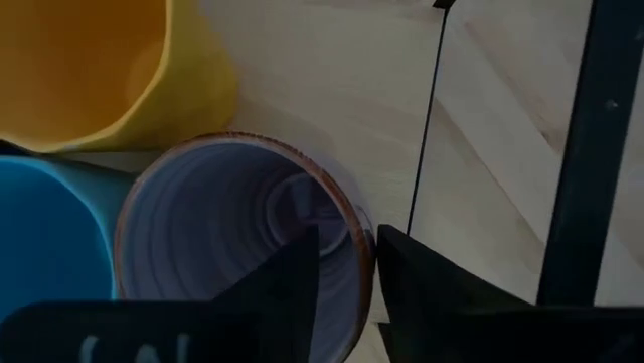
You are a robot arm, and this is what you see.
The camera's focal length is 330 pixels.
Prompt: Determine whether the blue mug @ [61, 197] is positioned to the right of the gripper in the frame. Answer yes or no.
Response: No

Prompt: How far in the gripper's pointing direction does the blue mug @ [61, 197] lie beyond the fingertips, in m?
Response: 0.055 m

